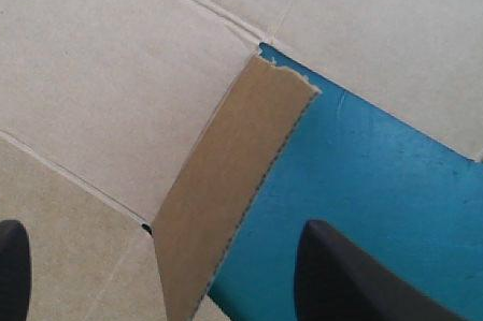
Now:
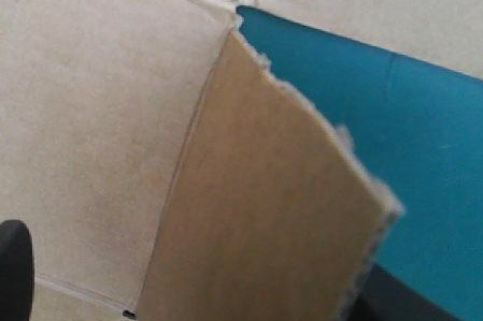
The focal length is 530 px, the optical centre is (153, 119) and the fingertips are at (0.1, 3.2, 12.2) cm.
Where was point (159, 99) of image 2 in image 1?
[201, 87]
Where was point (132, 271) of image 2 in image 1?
[156, 196]
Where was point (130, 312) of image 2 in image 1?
[147, 225]
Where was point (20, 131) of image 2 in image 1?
[110, 89]
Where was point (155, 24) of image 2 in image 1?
[210, 42]
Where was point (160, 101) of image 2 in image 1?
[202, 88]
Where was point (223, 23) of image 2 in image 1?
[250, 50]
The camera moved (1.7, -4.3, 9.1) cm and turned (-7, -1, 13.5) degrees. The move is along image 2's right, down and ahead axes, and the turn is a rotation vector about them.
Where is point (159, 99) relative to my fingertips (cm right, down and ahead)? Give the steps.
In image 1: (201, 87)
Lens distortion: small
Corrected for the turn = (201, 87) rotated by (7, 1, -13.5) degrees = (194, 10)
Disparity in y = 10 - 99 = -89 px
Pixels from centre = 10 - 119 = -109 px
Depth = (focal length * move down - pixels from centre * move ahead) / disparity = (530 * (-4.3) - (-109) * 9.1) / (-89) = (-2279 - (-991.9)) / (-89) = -1287.1 / (-89) = 14.5 cm
Right of the camera = (x - centre x) * depth / focal length = (159 - 153) * 14.5 / 530 = 0.2 cm
Down from the camera = (y - centre y) * depth / focal length = (99 - 119) * 14.5 / 530 = -0.5 cm
Offset = (right, down, depth) - fingertips = (0.2, -0.5, 14.5) - (0.1, 3.2, 12.2) = (0.1, -3.7, 2.3) cm
Between the fingers? no
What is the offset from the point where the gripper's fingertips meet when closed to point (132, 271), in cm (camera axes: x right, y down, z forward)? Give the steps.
In image 1: (156, 196)
Lens distortion: small
Corrected for the turn = (156, 196) rotated by (7, 1, -13.5) degrees = (175, 127)
Disparity in y = 127 - 271 = -144 px
Pixels from centre = 127 - 119 = 8 px
Depth = (focal length * move down - pixels from centre * move ahead) / disparity = (530 * (-4.3) - 8 * 9.1) / (-144) = (-2279 - 72.8) / (-144) = -2351.8 / (-144) = 16.3 cm
Right of the camera = (x - centre x) * depth / focal length = (132 - 153) * 16.3 / 530 = -0.6 cm
Down from the camera = (y - centre y) * depth / focal length = (271 - 119) * 16.3 / 530 = 4.7 cm
Offset = (right, down, depth) - fingertips = (-0.6, 4.7, 16.3) - (0.1, 3.2, 12.2) = (-0.7, 1.5, 4.1) cm
Between the fingers? no
